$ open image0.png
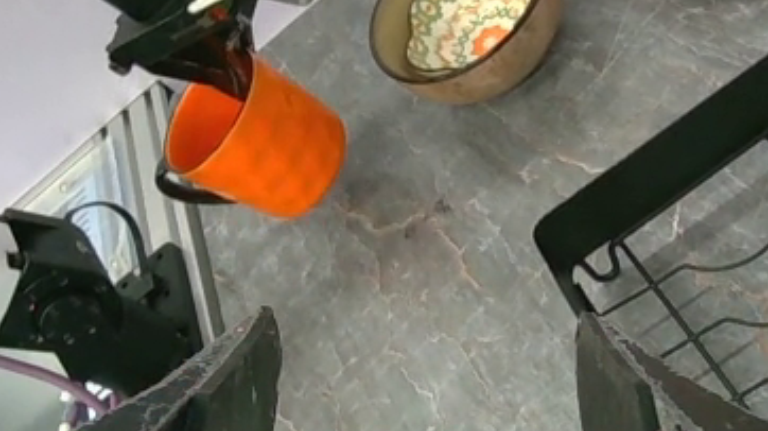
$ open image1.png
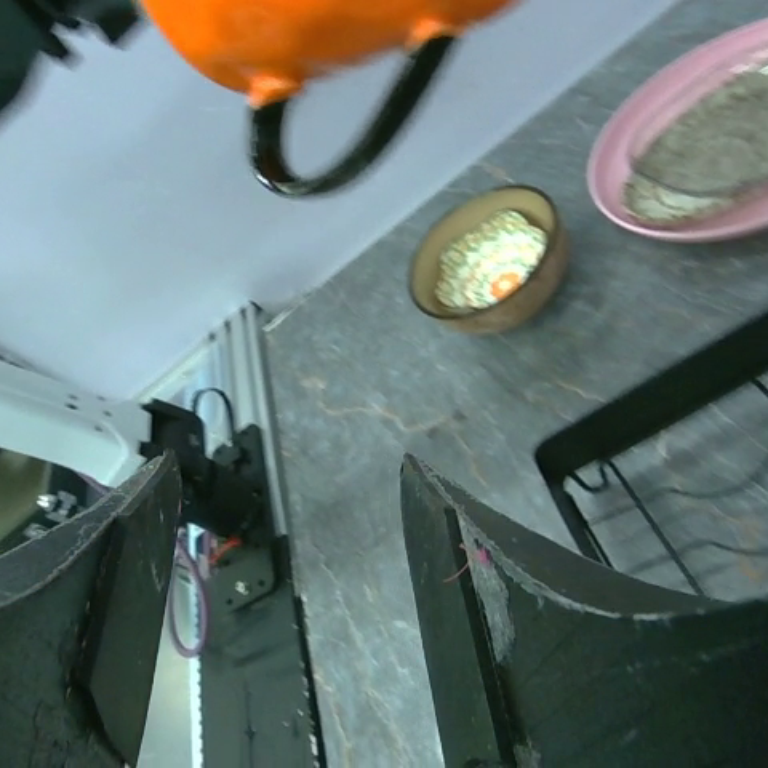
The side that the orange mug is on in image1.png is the left.
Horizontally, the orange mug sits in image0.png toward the left.
